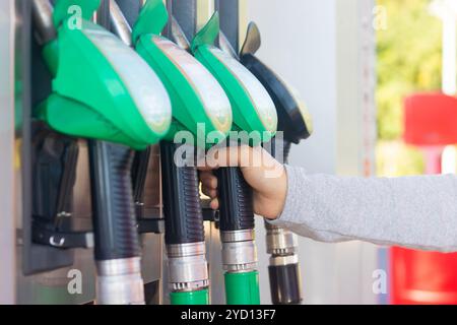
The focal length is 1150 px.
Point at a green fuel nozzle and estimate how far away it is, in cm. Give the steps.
Position in the image: (232, 179)
Endpoints: (215, 12), (246, 303)
Size in the image = √((246 - 215)² + (303 - 12)²) = 293 px
Real size ≈ 35.1 cm
Distance = focal length × real size / size in the image = 1150 × 35.1 / 293 = 137.8 cm
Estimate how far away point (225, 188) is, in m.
1.420
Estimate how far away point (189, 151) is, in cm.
132.0
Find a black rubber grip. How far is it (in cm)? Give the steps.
Position in the image: (113, 201)
Endpoints: (107, 142), (118, 258)
Size in the image = √((118 - 107)² + (258 - 142)²) = 117 px
Real size ≈ 11.7 cm
Distance = focal length × real size / size in the image = 1150 × 11.7 / 117 = 115.0 cm
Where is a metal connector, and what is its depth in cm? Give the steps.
Position in the image: (187, 266)
Endpoints: (186, 244), (189, 290)
Size in the image = √((189 - 186)² + (290 - 244)²) = 46 px
Real size ≈ 5.2 cm
Distance = focal length × real size / size in the image = 1150 × 5.2 / 46 = 130.0 cm
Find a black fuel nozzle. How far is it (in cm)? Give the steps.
Position in the image: (290, 134)
Endpoints: (252, 22), (290, 303)
Size in the image = √((290 - 252)² + (303 - 22)²) = 284 px
Real size ≈ 37.7 cm
Distance = focal length × real size / size in the image = 1150 × 37.7 / 284 = 152.7 cm
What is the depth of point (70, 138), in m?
1.180
